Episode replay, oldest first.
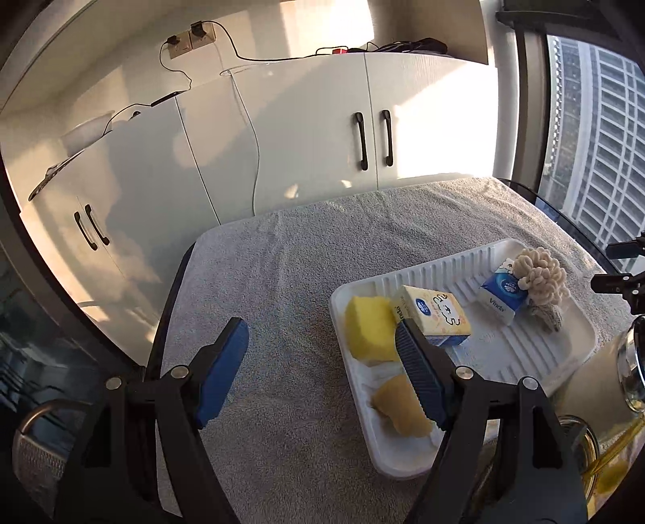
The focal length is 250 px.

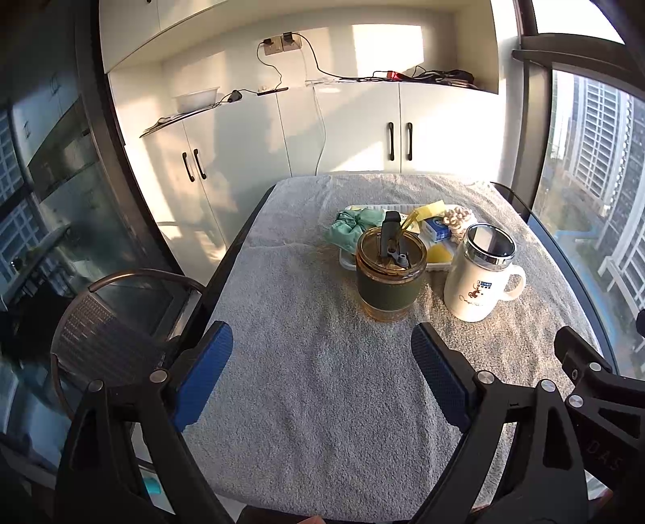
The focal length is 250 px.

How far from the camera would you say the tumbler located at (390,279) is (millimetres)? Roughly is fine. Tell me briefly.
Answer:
Somewhere near 271 millimeters.
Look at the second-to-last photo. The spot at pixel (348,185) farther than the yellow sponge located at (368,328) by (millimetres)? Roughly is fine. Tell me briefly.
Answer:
By about 353 millimeters.
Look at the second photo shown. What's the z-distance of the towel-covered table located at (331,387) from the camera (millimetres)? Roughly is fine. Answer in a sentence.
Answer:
It's about 275 millimeters away.
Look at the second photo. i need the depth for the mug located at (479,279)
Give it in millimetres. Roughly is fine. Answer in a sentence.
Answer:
The depth is 262 millimeters.
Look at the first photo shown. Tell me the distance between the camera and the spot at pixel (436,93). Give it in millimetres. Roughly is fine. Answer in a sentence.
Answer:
I'd estimate 433 millimeters.
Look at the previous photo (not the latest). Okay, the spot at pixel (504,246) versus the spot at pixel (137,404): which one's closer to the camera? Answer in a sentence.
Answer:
The spot at pixel (137,404) is nearer.
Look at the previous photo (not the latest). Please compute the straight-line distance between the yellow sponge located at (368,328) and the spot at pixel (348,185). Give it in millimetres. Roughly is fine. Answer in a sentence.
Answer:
The distance is about 418 millimeters.
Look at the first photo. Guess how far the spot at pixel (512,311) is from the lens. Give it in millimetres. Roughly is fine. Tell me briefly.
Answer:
197 millimeters from the camera.
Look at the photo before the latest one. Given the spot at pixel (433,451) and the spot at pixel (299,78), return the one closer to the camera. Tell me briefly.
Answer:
the spot at pixel (433,451)
